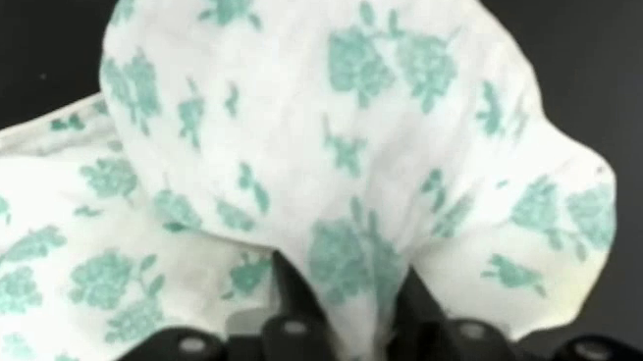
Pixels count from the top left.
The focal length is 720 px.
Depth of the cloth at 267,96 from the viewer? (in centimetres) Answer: 15.0
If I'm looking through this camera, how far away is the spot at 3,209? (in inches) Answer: 6.5
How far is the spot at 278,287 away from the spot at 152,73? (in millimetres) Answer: 53
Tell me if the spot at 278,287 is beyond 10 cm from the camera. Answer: Yes.
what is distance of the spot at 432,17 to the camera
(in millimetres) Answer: 151
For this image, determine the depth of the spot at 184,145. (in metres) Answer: 0.153
